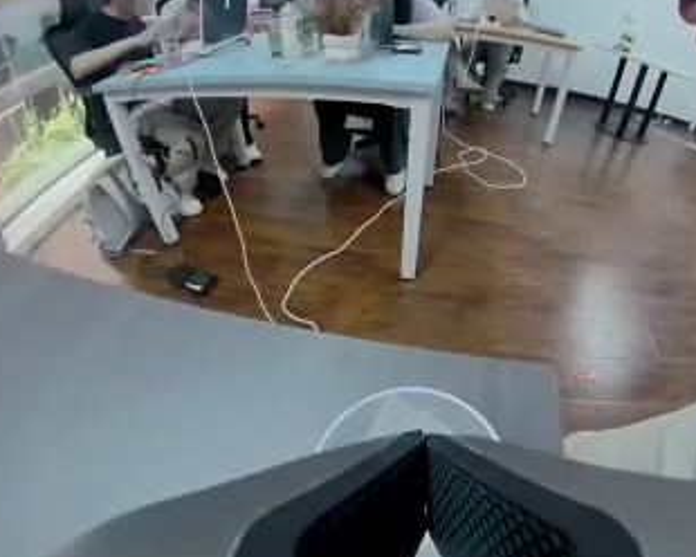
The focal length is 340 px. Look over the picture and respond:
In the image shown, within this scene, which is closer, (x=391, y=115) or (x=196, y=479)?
(x=196, y=479)

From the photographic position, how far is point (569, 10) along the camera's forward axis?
2424 mm

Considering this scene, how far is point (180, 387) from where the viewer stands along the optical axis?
246 millimetres

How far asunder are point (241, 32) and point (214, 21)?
207 millimetres

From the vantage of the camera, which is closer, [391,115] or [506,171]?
[391,115]

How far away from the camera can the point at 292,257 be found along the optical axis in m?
1.42

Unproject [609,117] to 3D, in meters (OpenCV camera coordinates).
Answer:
(2.709, -1.733, 2.670)

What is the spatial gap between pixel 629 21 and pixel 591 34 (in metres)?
0.67

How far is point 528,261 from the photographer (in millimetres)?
1332

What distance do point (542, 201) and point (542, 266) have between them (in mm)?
557

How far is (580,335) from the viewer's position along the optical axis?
105.8cm

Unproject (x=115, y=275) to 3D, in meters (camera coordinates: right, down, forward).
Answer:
(-1.023, -0.006, 1.407)

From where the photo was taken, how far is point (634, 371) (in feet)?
3.03

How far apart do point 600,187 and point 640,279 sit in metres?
0.85

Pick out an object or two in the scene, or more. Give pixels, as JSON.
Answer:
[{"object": "table", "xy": [55, 369]}, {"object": "cup", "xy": [407, 418]}]

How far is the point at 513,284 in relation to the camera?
4.112 ft

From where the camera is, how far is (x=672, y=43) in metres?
2.17
